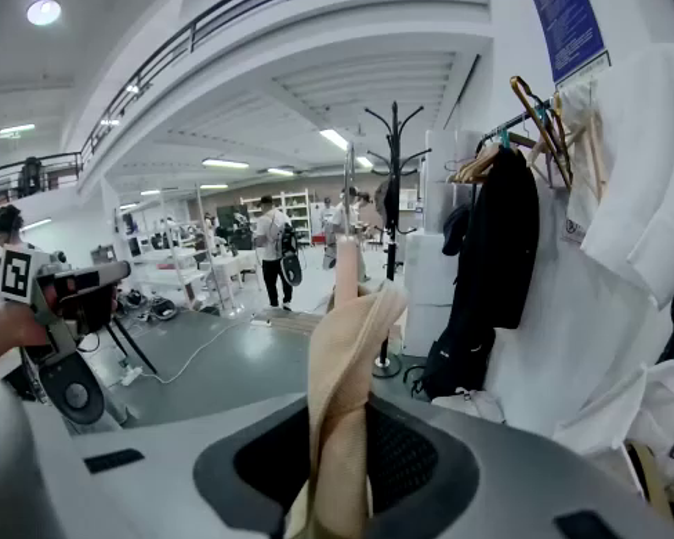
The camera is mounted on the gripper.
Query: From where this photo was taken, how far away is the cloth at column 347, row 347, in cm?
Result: 9.1 centimeters
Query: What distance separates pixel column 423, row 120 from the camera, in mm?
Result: 3022 millimeters
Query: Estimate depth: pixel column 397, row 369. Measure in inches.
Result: 57.7 inches
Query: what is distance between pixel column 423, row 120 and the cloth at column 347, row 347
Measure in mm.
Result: 4156 millimeters
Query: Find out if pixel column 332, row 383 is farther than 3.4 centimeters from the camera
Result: yes
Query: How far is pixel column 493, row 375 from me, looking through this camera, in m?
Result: 0.942 meters
